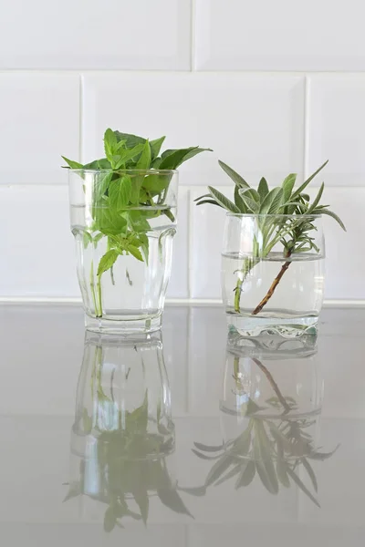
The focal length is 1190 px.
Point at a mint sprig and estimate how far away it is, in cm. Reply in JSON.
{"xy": [128, 196], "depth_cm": 86.1}
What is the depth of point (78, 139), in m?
1.096
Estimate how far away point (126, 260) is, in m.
0.896
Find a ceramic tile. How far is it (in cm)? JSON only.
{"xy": [203, 118], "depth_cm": 108.8}
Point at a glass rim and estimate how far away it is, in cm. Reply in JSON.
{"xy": [126, 170], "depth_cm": 86.3}
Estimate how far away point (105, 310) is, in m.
0.909
